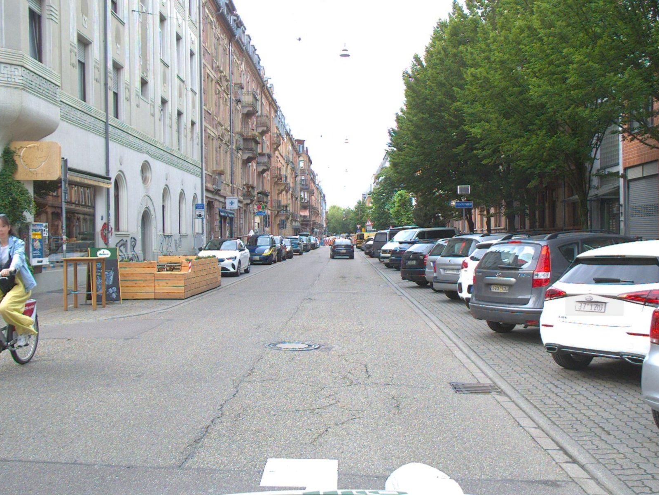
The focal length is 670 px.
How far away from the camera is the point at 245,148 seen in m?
52.6

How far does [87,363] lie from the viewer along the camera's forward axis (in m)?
7.88

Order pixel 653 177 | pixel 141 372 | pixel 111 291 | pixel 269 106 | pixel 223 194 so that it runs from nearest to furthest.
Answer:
pixel 141 372 → pixel 111 291 → pixel 653 177 → pixel 223 194 → pixel 269 106

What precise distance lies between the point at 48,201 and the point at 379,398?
73.4 feet

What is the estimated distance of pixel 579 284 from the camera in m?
7.19

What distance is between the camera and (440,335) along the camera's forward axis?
10.8 meters

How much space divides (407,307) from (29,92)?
9.93 metres

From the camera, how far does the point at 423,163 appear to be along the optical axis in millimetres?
36228

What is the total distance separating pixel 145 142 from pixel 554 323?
72.9 ft

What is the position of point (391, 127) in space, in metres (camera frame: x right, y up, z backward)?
(3.62, 6.63, -38.64)

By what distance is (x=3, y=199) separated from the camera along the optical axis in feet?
50.1

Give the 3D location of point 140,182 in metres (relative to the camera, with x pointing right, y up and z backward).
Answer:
(-7.46, 2.46, -26.16)

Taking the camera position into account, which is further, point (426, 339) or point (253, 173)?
point (253, 173)

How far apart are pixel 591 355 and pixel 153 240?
74.7 ft

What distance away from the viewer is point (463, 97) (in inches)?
1030

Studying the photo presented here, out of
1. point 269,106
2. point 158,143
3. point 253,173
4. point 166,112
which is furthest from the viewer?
point 269,106

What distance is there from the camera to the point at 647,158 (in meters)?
26.4

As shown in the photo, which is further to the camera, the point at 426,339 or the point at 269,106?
the point at 269,106

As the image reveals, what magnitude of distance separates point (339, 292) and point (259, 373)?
1159 cm

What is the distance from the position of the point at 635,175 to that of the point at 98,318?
23.2 m

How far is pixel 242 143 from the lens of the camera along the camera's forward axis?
49545 millimetres

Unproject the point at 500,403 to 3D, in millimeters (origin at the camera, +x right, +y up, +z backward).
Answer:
(1674, -1460, -6563)

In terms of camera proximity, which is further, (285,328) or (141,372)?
(285,328)
